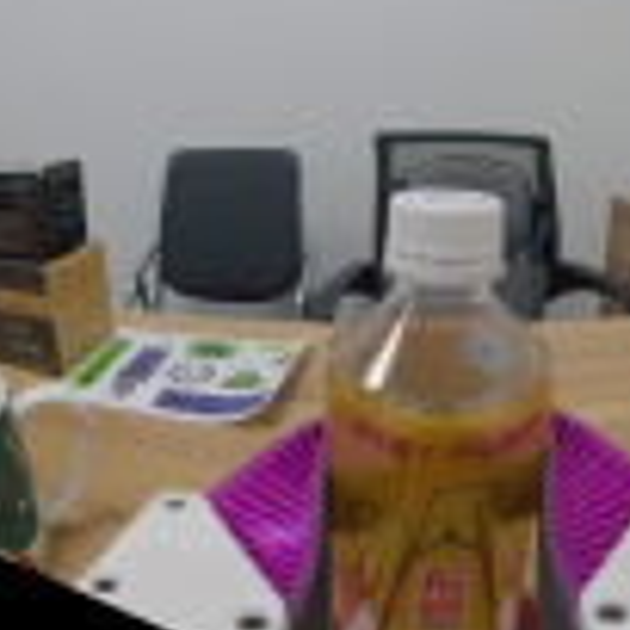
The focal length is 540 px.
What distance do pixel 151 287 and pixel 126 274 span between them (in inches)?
6.92

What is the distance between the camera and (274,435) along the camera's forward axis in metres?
0.363

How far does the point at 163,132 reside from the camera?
1525 millimetres

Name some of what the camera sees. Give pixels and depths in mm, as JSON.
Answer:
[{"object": "bottle", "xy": [441, 441], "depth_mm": 101}]

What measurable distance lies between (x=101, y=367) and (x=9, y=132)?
1.557 metres

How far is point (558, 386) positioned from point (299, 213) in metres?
1.030

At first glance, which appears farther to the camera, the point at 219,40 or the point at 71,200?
the point at 219,40

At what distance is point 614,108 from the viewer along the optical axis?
4.494ft

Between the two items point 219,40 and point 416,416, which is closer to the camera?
point 416,416

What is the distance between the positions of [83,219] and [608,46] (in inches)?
61.33

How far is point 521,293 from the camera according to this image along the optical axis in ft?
3.480

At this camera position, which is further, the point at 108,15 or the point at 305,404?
the point at 108,15

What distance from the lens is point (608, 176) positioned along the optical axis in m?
1.447

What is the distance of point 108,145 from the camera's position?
1553 mm

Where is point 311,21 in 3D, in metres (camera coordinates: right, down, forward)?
(-0.038, -0.818, 1.372)

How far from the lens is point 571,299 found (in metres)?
1.599

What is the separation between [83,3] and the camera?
139.7 cm

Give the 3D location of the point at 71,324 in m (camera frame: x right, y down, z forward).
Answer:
(-0.209, 0.017, 0.425)
